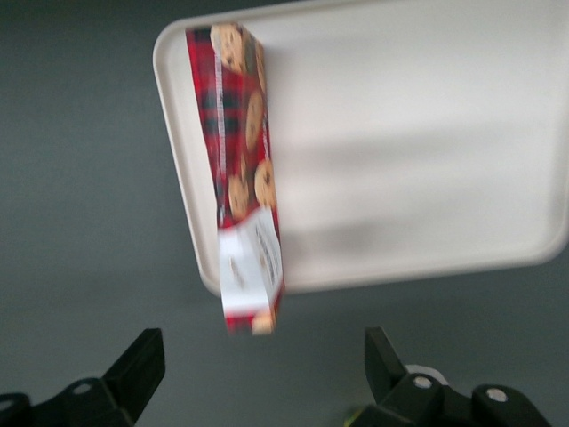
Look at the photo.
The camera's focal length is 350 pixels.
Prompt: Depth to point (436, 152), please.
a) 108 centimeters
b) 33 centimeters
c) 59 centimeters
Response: b

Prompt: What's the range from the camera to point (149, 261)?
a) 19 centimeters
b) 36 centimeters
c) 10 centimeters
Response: b

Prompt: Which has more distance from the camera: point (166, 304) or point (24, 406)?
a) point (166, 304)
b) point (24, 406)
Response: a

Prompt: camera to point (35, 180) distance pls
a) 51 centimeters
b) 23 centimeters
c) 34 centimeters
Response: c

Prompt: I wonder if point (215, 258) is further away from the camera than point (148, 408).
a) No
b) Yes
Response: a

